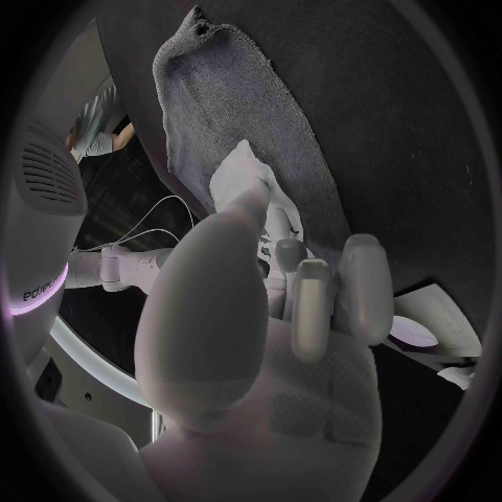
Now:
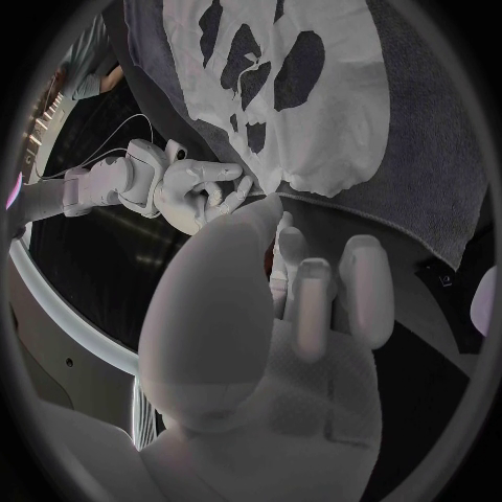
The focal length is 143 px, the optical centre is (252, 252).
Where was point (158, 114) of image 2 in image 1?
[183, 197]
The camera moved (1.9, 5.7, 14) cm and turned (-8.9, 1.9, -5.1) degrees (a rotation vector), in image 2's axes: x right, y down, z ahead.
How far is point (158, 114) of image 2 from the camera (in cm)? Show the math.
Same point in image 1: (183, 197)
Lens distortion: too large to triangulate
Depth ~ 25.5 cm
